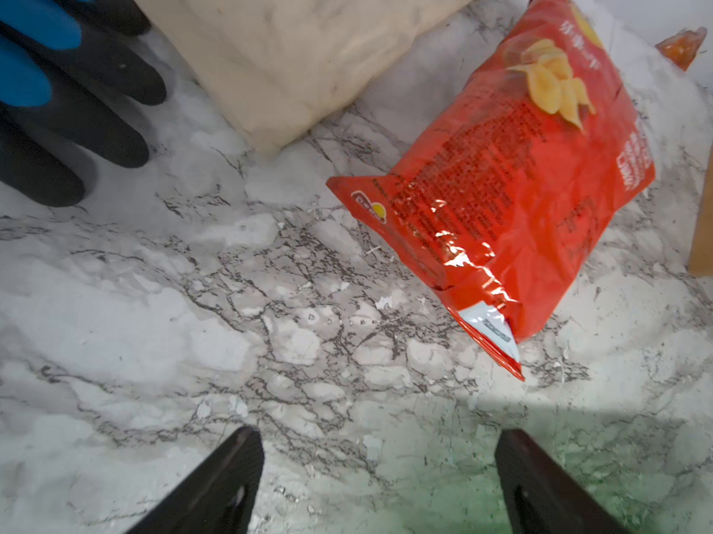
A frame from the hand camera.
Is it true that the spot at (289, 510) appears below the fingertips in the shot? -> Yes
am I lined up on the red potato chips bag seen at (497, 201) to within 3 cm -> No
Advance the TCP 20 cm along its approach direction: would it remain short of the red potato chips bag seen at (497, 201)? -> No
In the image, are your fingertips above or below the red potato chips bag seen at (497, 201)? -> Below
